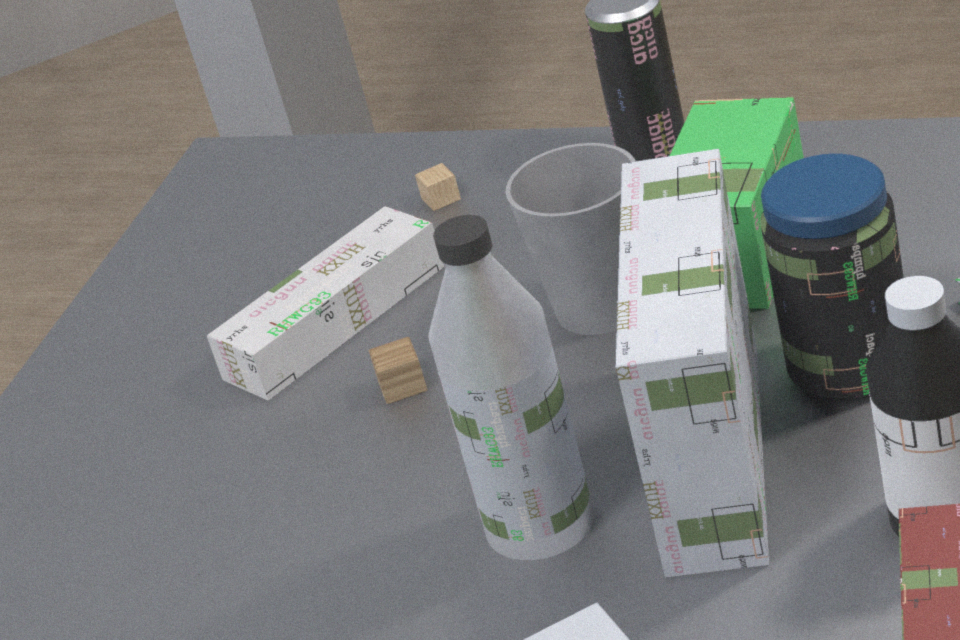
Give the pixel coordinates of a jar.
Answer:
(830, 268)

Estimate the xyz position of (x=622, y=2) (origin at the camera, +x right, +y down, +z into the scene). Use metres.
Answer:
(0.099, -0.221, 1.528)

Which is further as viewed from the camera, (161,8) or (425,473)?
(161,8)

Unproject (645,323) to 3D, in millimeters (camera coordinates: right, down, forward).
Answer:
(89, 2, 1178)

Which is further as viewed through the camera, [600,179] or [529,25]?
[529,25]

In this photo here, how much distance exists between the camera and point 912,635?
3.342 ft

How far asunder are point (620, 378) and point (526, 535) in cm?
14.9

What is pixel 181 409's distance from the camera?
4.861ft

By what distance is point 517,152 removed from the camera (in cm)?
166.2

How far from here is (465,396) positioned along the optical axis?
1214mm

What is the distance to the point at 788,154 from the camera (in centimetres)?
146.6

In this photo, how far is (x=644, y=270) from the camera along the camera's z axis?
4.002 ft

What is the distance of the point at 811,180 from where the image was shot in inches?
50.75

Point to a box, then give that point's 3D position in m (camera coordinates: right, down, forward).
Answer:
(325,302), at (-0.104, -0.012, 1.480)

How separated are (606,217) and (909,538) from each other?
1.245ft

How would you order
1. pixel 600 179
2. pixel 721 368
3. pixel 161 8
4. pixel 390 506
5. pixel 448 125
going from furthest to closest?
pixel 161 8
pixel 448 125
pixel 600 179
pixel 390 506
pixel 721 368

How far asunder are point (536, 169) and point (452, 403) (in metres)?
0.266

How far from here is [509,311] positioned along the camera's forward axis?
3.917ft

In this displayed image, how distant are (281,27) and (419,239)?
3.702 feet
